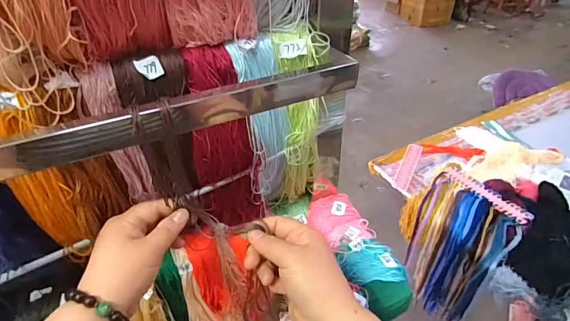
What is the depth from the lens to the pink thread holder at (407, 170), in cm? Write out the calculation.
Edges: (417, 144), (398, 189)
Actual size across the line of sight ≈ 19.4 cm
Size in the image = √((417 − 398)² + (189 − 144)²) = 49 px
Focal length ≈ 360 px
Depth = focal length × actual size ÷ size in the image = 360 × 19.4 ÷ 49 = 142.5 cm
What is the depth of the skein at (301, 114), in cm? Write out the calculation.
Edges: (297, 26), (305, 192)
Actual size across the line of sight ≈ 22.7 cm
Size in the image = √((305 − 297)² + (192 − 26)²) = 166 px
Depth = focal length × actual size ÷ size in the image = 360 × 22.7 ÷ 166 = 49.2 cm
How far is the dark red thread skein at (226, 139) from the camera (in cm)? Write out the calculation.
Edges: (200, 46), (236, 224)
Actual size across the line of sight ≈ 22.7 cm
Size in the image = √((236 − 200)² + (224 − 46)²) = 182 px
Depth = focal length × actual size ÷ size in the image = 360 × 22.7 ÷ 182 = 44.9 cm
